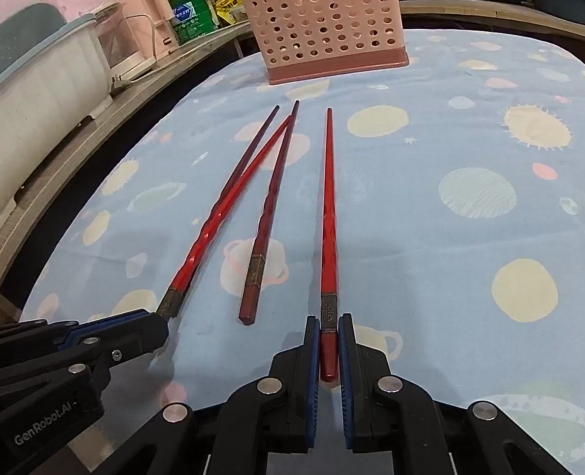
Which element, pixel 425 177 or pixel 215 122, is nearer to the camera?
pixel 425 177

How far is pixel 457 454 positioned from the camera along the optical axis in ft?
0.179

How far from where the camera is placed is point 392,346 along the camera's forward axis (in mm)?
121

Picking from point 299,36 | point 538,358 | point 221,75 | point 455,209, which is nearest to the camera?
point 538,358

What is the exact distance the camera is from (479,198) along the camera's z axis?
154 millimetres

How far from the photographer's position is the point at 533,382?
0.085m

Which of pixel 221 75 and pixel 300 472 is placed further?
pixel 221 75

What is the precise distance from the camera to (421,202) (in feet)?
0.548

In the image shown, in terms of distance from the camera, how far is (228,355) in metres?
0.145

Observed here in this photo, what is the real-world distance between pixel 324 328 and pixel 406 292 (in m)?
0.043

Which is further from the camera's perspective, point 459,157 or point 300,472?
point 459,157

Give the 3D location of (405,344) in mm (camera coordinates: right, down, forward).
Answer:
(48, 46, 120)

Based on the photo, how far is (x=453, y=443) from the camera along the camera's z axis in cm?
5.5

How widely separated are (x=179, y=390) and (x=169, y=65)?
0.572 m

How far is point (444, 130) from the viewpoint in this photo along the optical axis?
0.670 feet

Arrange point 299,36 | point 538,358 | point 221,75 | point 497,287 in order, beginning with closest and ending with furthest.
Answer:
point 538,358
point 497,287
point 299,36
point 221,75

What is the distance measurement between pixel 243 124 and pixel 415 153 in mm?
191

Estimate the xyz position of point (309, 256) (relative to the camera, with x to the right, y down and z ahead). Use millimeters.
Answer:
(9, 11, 168)

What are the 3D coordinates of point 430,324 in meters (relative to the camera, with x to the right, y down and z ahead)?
(0.060, 0.039, 0.121)

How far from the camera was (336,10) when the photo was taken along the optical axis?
0.278 metres

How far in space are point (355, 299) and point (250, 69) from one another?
0.468 meters

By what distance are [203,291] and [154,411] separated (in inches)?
3.04

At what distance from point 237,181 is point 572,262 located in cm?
23.1
